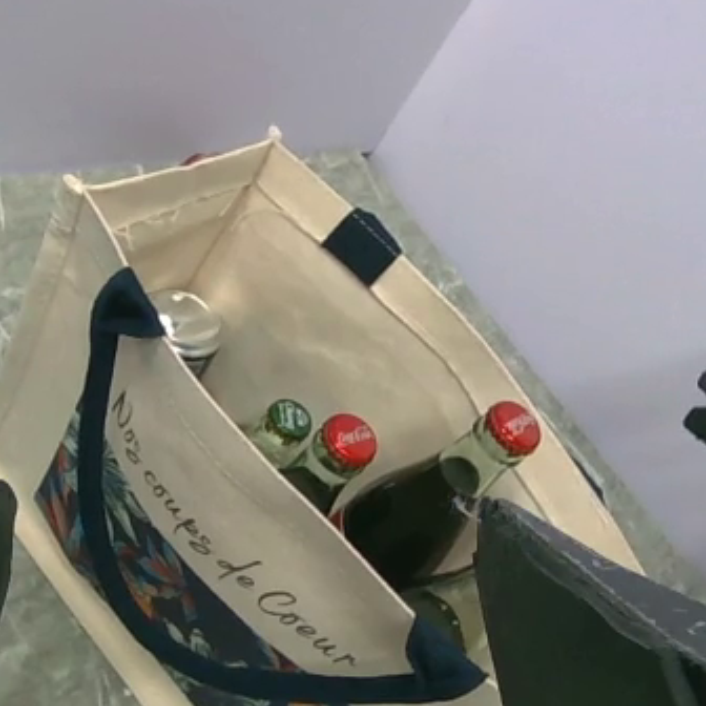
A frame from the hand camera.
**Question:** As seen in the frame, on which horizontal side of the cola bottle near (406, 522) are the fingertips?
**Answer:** left

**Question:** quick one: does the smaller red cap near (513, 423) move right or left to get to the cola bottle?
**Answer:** left

